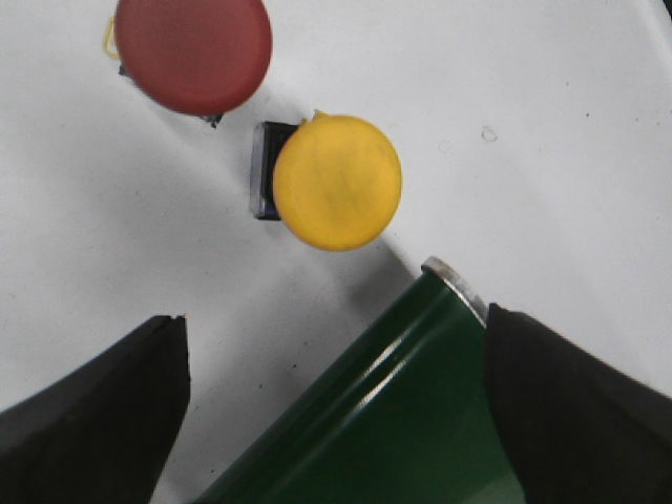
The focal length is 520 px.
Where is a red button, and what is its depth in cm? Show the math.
Position in the image: (196, 55)
Opposite edges: (121, 57), (269, 57)
Span in the image = 269 - 121 = 148 px
True span ≈ 3.6 cm
Distance from the camera = focal length × true span / span in the image = 520 × 3.6 / 148 = 12.6 cm
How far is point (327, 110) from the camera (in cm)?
21.8
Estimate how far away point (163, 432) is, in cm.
10.3
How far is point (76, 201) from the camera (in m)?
0.194
